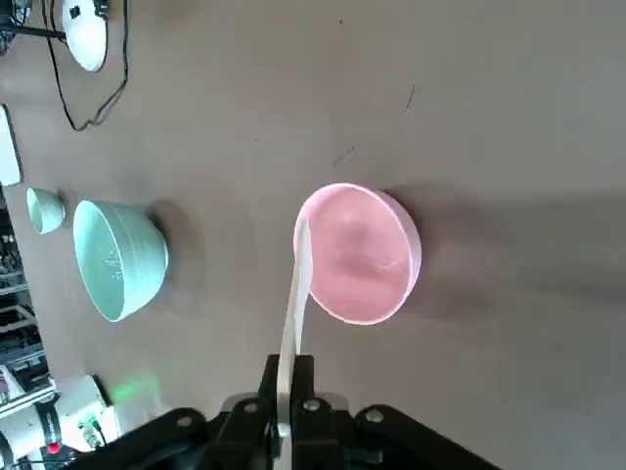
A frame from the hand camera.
In this image, the depth of the spoon @ (294, 318) is roughly 6.4 in.
In this image, the depth of the pink bowl @ (357, 255) is roughly 14.3 in.
In this image, the depth of the spot at (147, 450) is roughly 3.5 in.
In this image, the depth of the spot at (158, 266) is roughly 24.0 in.
In this image, the depth of the spot at (525, 161) is roughly 10.4 in.
In this image, the depth of the spot at (520, 292) is roughly 11.2 in.
